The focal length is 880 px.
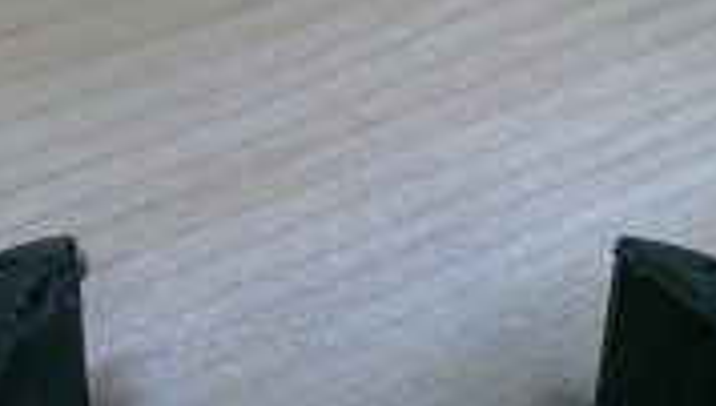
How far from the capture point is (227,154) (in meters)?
0.125

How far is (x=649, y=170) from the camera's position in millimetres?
130

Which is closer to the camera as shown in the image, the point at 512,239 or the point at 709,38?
the point at 512,239

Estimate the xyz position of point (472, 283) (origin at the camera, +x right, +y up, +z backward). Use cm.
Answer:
(1.5, -1.1, -11.8)

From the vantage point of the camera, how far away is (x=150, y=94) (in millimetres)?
129

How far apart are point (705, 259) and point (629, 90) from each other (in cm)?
5.5

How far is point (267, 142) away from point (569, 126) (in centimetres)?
4.4

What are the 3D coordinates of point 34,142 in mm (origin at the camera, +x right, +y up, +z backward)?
(-47, 9, -123)

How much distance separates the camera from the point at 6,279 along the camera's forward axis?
3.08 inches

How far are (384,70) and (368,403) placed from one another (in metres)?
0.053

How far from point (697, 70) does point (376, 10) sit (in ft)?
0.165

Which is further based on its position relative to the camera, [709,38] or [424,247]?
[709,38]

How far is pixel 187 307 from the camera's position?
0.111m

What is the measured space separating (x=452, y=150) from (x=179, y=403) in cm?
5.4

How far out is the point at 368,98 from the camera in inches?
5.23

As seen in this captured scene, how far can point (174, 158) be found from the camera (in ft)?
0.405

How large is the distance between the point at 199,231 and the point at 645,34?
7.8 centimetres

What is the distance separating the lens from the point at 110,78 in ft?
0.427

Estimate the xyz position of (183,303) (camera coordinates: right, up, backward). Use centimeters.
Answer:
(-2.3, -1.3, -11.2)

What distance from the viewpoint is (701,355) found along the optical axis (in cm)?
7.8
